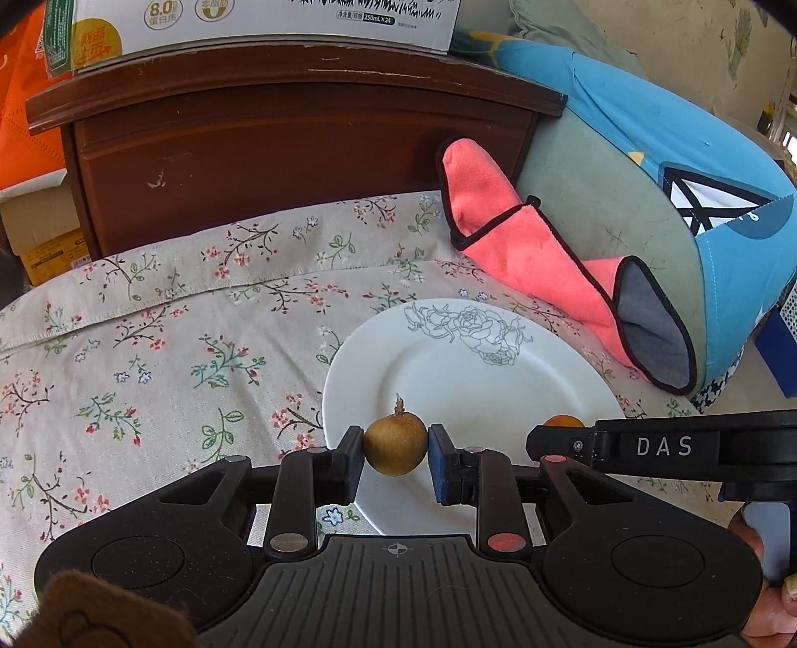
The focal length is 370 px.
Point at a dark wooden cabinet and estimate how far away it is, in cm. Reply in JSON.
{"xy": [279, 149], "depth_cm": 24.9}
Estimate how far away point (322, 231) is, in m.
0.29
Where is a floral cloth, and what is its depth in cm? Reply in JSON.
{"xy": [149, 359], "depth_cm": 20.3}
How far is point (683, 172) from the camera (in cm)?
23.3
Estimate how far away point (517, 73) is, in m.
0.36
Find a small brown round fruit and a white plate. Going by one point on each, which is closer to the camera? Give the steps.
Small brown round fruit: pixel (395, 444), depth ≈ 13.8 cm
White plate: pixel (477, 369), depth ≈ 24.8 cm
Compare the depths: 13.8 < 24.8
Answer: small brown round fruit
